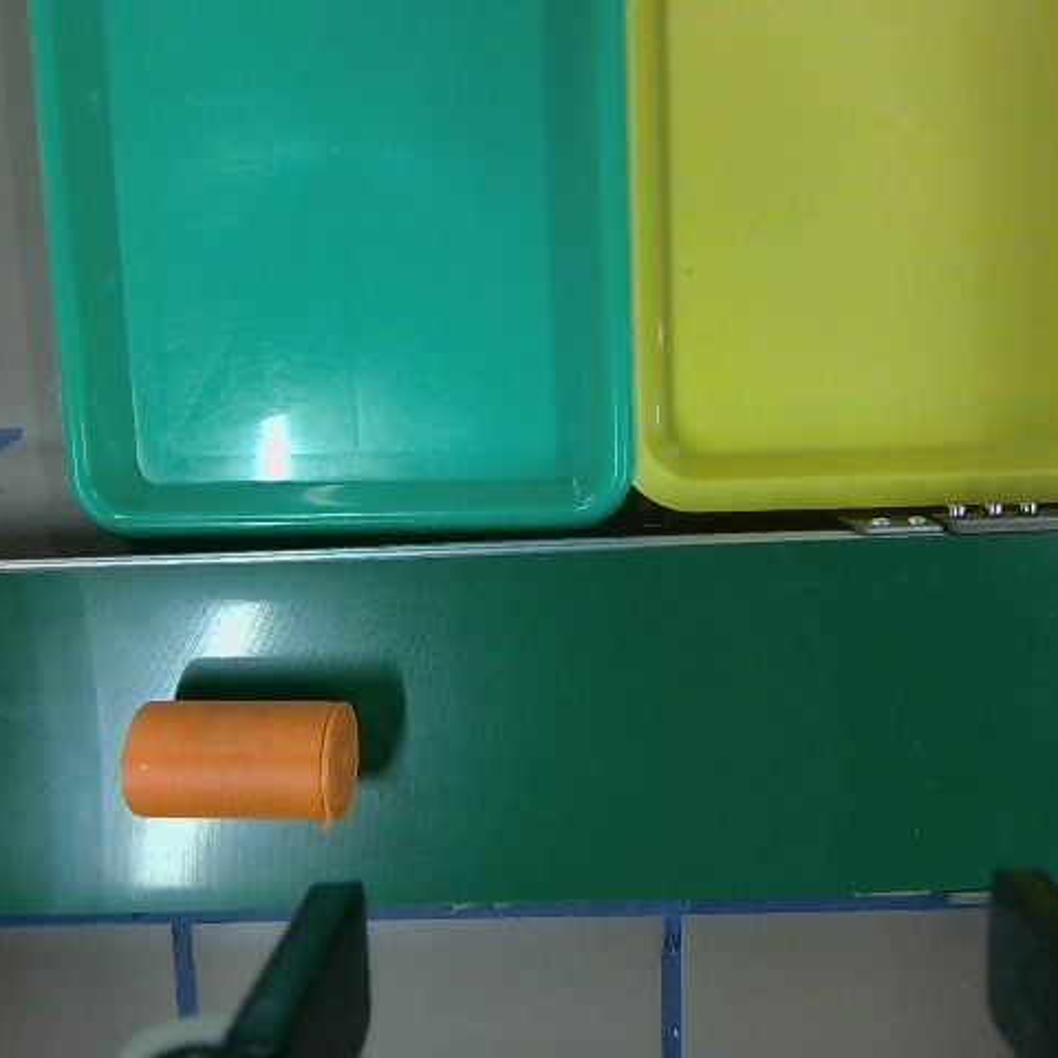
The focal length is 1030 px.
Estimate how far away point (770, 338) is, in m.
0.47
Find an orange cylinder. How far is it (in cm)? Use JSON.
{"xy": [197, 759], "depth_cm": 40.2}
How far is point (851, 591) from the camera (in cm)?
41.4
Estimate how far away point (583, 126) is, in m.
0.45
